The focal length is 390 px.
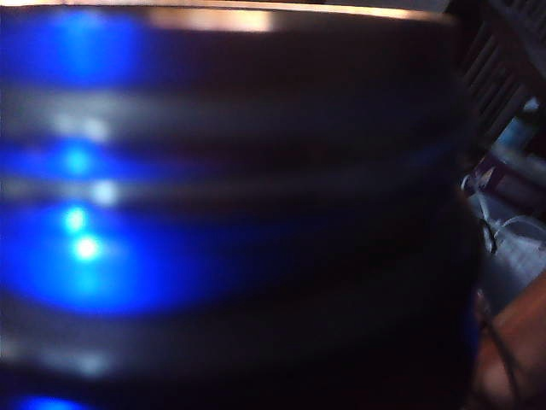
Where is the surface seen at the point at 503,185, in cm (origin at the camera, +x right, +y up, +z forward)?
(36.3, 2.9, 62.6)

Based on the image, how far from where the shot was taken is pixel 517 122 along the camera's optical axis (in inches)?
39.47

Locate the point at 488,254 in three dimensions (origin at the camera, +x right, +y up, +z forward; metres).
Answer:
(0.212, -0.051, 0.393)

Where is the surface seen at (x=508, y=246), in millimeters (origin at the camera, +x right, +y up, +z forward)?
(241, -44, 406)

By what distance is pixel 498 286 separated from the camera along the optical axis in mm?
373

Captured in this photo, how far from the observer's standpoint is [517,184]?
616 mm

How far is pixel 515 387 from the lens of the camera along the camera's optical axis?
0.929ft

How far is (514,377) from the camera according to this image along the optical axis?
11.20 inches

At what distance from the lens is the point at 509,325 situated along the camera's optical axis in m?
0.295

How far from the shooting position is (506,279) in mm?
375

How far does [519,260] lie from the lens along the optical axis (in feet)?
1.292

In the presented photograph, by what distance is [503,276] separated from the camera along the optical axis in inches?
14.89
